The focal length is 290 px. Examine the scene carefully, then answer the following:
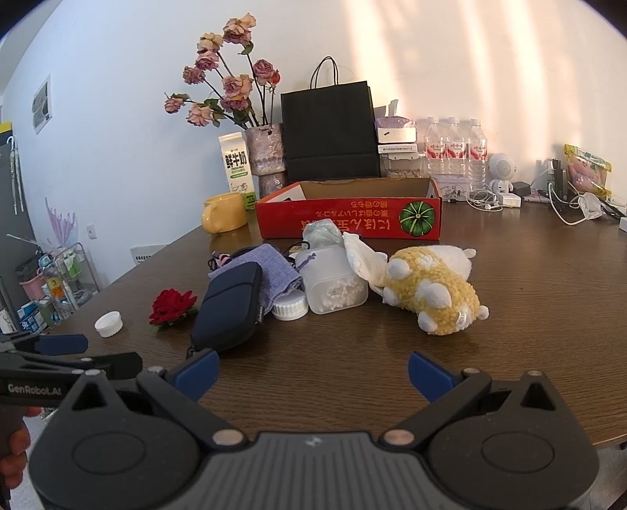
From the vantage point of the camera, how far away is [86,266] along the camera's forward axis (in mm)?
1488

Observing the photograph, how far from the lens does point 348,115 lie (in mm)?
667

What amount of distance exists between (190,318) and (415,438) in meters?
0.326

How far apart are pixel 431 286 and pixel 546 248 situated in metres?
0.337

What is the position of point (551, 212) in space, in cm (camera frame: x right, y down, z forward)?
(61.9, -18.5, 55.7)

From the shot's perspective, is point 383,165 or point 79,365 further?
point 383,165

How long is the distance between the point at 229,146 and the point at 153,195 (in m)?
0.589

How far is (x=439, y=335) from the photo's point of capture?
25.0cm

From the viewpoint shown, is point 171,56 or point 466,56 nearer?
point 466,56

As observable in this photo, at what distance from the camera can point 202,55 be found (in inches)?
21.15

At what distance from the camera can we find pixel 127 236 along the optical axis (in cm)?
126.9

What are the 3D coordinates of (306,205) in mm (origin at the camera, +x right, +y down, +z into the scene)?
(-14, -132, 488)

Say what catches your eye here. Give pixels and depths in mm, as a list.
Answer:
- translucent plastic jar (333,280): 292 mm

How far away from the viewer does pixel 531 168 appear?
0.662 m

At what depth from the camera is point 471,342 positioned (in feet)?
0.768

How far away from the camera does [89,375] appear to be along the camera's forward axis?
6.9cm

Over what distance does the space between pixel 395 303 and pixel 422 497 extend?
25.0 centimetres

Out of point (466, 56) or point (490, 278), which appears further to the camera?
point (466, 56)
